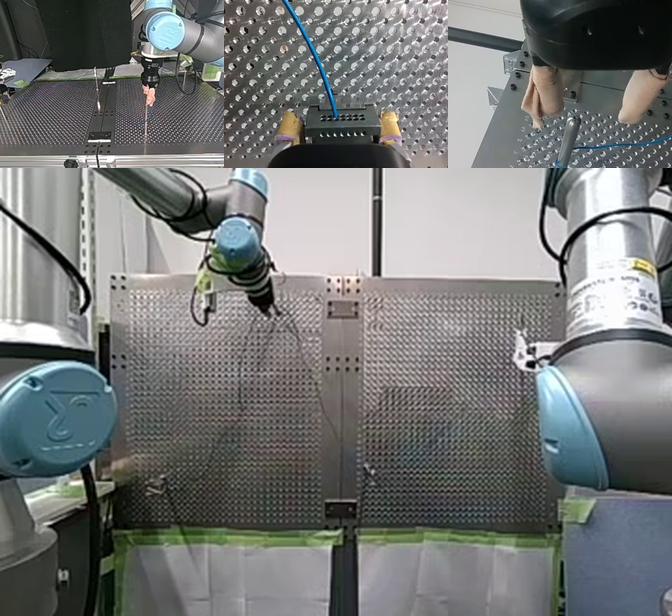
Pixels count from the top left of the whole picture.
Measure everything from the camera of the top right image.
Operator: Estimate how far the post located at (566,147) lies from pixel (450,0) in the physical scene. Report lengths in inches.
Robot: 71.8
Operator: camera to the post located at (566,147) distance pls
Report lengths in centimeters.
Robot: 21.7
